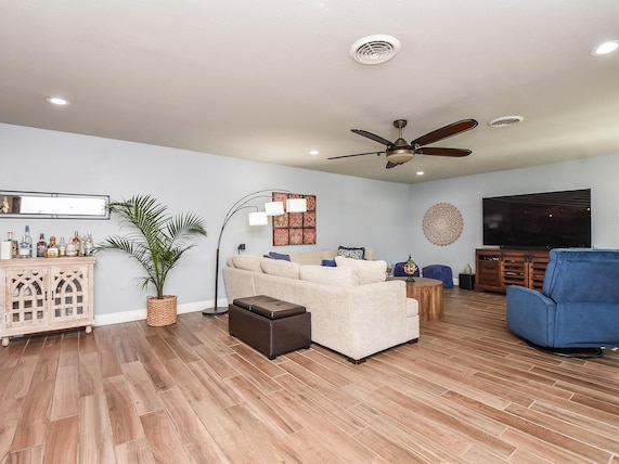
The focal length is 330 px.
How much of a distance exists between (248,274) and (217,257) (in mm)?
860

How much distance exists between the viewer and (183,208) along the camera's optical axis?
199 inches

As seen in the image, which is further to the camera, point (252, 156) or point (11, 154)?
point (252, 156)

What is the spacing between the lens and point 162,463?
1.73 m

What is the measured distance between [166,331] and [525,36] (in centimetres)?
454

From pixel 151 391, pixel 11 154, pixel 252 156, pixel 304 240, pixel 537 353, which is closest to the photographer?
pixel 151 391

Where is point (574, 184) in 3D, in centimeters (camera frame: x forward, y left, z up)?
(574, -480, 86)

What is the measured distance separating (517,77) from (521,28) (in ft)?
2.46

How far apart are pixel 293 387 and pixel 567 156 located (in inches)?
235

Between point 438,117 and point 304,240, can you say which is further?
point 304,240

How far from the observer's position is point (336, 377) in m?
2.71

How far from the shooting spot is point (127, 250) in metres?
4.57

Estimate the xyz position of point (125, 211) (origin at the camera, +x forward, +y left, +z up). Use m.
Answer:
(4.52, 2.51, 0.27)

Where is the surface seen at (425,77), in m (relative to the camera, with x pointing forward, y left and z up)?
(2.63, -0.95, 1.26)

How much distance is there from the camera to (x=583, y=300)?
10.0ft

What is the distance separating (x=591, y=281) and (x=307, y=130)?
3340mm

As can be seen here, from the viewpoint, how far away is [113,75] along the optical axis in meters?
2.67

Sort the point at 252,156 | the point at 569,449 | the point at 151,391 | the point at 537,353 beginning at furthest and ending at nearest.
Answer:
the point at 252,156, the point at 537,353, the point at 151,391, the point at 569,449

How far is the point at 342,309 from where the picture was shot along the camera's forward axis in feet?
10.1

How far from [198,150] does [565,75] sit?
4.53 metres

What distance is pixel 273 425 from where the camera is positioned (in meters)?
2.05

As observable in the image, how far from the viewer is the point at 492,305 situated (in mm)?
5309

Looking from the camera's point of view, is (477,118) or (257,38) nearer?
(257,38)
